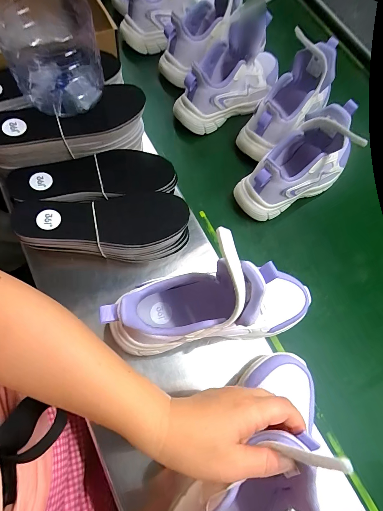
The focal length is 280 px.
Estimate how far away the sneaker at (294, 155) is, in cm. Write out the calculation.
Opposite edges: (245, 213), (357, 106)
Physical size parallel to the image plane ~ 24.0 cm
Size in the image = sqrt((357 - 245)**2 + (213 - 106)**2) = 155 px
Depth = focal length * physical size / size in the image = 280 * 24.0 / 155 = 43.4 cm
